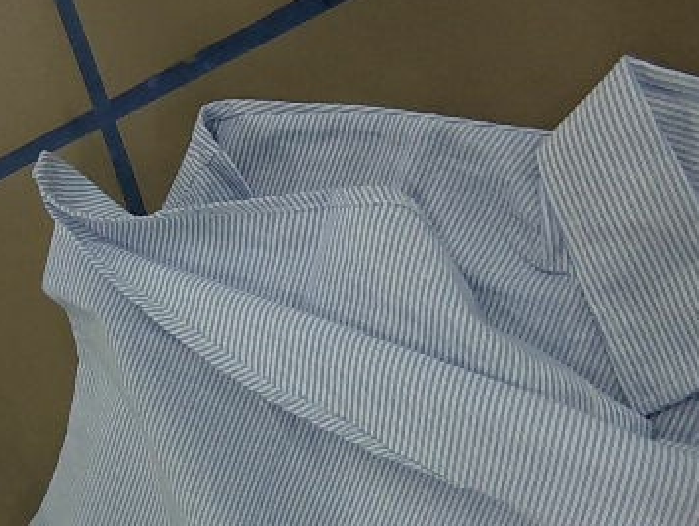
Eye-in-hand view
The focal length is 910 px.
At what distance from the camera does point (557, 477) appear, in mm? 339 millimeters from the camera.
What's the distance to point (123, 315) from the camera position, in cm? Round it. The depth is 42 centimeters.
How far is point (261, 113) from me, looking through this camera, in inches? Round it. I'd estimate 15 inches.
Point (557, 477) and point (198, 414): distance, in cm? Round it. approx 16 centimeters
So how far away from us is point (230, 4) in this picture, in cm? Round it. About 39 centimeters from the camera.
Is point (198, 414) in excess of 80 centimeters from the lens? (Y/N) N
